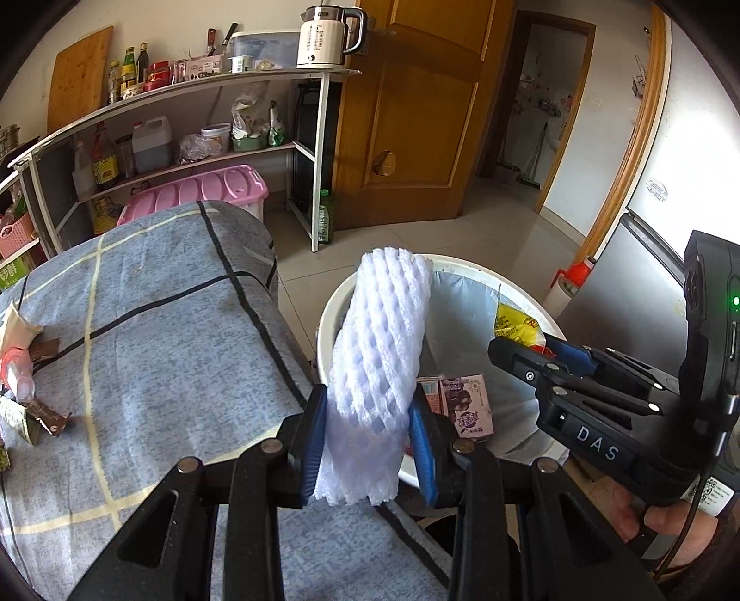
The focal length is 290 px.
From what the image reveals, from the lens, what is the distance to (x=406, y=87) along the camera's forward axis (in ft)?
2.791

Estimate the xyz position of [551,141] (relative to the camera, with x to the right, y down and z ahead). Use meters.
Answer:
(2.257, -2.140, 2.405)

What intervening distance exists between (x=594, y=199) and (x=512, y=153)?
1.292 m

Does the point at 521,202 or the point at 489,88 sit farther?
the point at 521,202

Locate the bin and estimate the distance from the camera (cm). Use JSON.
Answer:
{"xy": [333, 305], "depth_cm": 23.1}

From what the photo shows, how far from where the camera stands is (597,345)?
1.678 feet

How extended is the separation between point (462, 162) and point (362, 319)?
1.472 m

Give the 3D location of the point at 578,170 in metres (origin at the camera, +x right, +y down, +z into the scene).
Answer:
(1.681, -1.164, 1.551)

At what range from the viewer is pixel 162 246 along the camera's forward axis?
10.15 inches

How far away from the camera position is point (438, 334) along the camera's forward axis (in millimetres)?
344

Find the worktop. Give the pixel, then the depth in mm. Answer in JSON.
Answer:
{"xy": [162, 352], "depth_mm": 174}

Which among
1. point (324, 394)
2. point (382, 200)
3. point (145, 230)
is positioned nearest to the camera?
point (324, 394)

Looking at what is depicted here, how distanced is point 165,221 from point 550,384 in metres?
0.418

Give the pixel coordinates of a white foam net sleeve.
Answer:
[377,365]

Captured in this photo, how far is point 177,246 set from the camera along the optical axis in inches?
10.33

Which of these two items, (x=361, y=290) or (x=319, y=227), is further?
(x=319, y=227)

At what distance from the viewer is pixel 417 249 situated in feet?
4.082

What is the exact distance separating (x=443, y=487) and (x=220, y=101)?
4.484ft

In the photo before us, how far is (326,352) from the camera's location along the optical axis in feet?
0.647

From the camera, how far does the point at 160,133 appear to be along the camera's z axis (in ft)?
2.200
